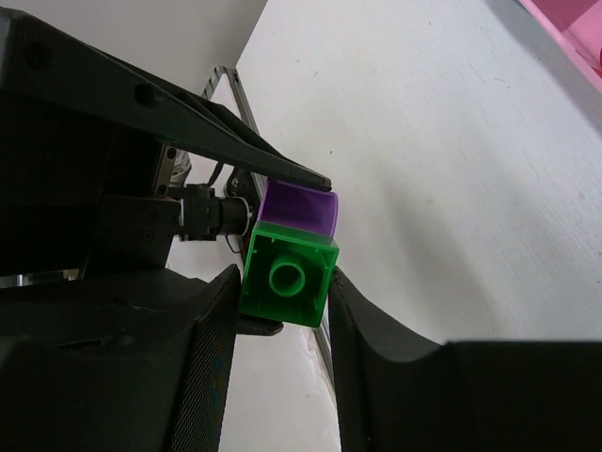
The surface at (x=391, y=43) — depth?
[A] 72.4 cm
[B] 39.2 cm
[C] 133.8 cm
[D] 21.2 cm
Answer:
[B] 39.2 cm
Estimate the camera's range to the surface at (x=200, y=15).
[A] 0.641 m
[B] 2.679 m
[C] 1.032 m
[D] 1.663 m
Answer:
[A] 0.641 m
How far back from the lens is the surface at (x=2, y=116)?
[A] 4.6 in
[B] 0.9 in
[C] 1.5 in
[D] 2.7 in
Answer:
[A] 4.6 in
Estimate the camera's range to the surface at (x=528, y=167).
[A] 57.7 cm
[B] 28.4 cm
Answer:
[B] 28.4 cm
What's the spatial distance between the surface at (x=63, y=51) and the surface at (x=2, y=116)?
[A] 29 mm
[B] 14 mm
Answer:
[A] 29 mm
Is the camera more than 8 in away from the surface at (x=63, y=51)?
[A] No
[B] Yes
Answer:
[A] No
